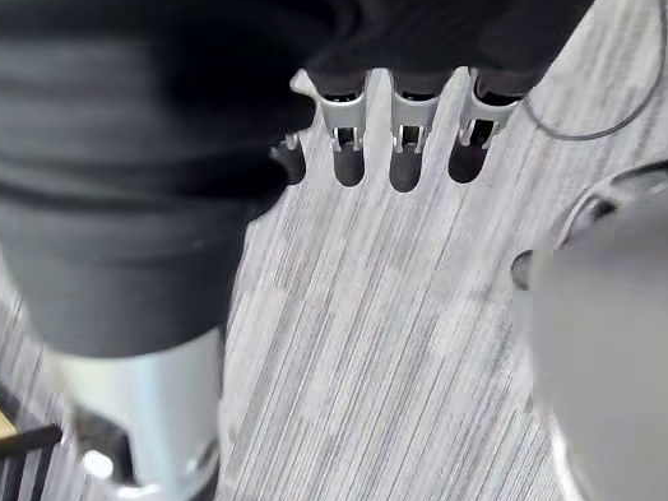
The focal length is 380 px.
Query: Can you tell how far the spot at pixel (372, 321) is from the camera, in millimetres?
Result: 649 millimetres
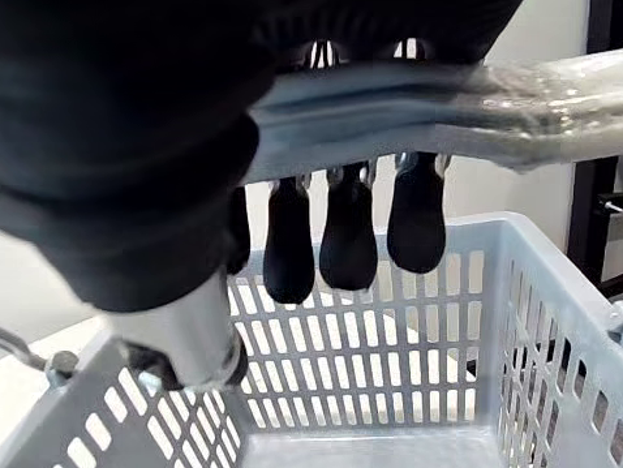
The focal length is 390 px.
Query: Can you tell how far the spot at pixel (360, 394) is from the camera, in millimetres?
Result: 367 millimetres
